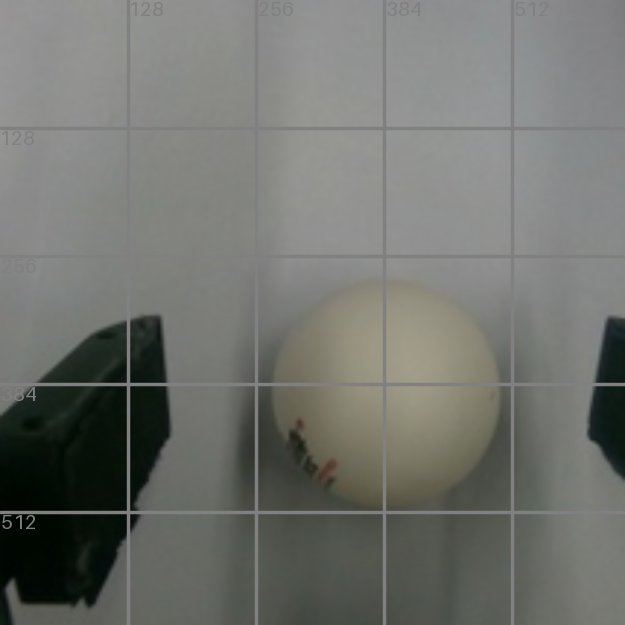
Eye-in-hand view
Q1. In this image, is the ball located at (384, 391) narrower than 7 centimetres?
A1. Yes

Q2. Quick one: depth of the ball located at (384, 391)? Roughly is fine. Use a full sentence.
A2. The camera depth at the ball located at (384, 391) is 9 centimetres.

